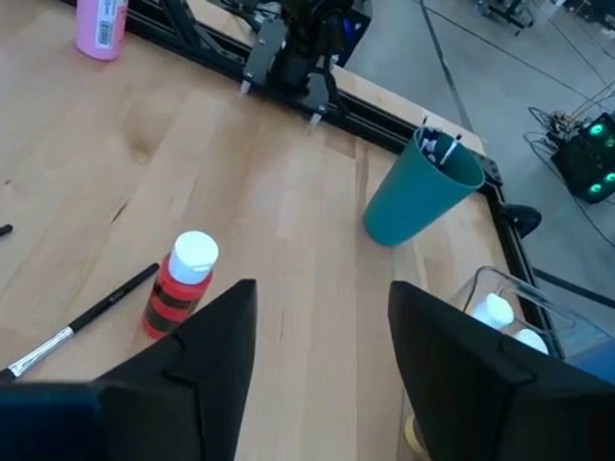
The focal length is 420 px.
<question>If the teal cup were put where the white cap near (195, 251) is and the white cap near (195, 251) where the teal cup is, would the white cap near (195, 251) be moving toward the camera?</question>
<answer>no</answer>
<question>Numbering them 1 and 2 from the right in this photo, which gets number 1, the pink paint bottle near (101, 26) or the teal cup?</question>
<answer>the teal cup</answer>
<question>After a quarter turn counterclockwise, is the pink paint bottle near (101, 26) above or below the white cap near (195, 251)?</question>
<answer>below</answer>
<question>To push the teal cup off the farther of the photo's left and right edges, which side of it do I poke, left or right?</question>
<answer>right</answer>
